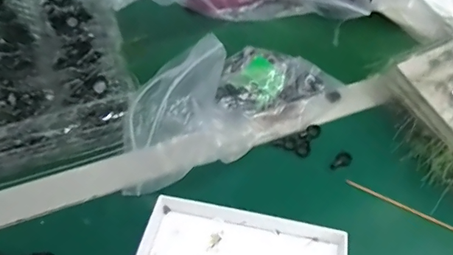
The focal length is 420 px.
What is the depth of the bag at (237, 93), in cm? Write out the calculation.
Edges: (124, 194), (330, 76)
Physical size ≈ 24.5 cm
Size in the image = √((330 - 124)² + (194 - 76)²) = 237 px
Distance from the camera = focal length · physical size / size in the image = 420 · 24.5 / 237 = 43.4 cm
